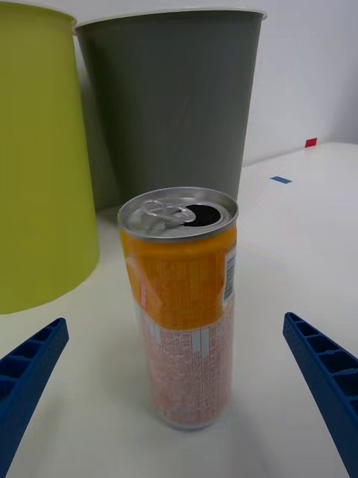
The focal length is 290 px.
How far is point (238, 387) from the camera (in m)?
0.188
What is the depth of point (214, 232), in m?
0.108
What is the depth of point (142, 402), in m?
0.185
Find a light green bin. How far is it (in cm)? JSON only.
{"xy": [36, 156], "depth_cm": 22.0}
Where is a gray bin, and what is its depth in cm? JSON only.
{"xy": [176, 104], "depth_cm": 27.7}
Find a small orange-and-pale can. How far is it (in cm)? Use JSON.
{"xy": [183, 305], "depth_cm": 12.0}
